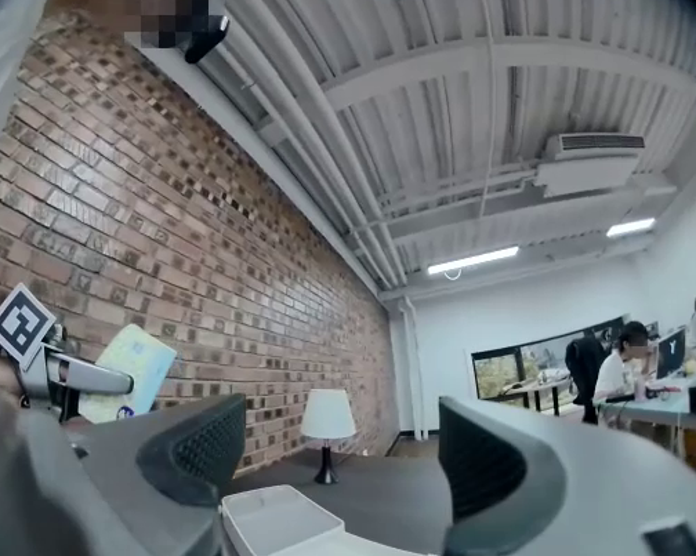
[request] So how far is the spot at x=384, y=331 from the spot at x=304, y=243?
(A) 4.20 m (B) 7.50 m (C) 2.36 m
[reply] C
[request] So how far is the spot at x=470, y=322 from the spot at x=191, y=144?
(A) 4.02 m (B) 1.29 m (C) 2.75 m (D) 1.88 m
[reply] A
[request] So how far is the spot at x=235, y=355 from the spot at x=456, y=145?
(A) 2.30 m (B) 1.06 m
[reply] A
[request] Quick sanity check: the spot at x=304, y=243 more than 1 m out from the camera?
(A) Yes (B) No
[reply] A
[request] closer one? the spot at x=359, y=155 / the spot at x=470, y=322
(A) the spot at x=359, y=155 (B) the spot at x=470, y=322
[reply] A
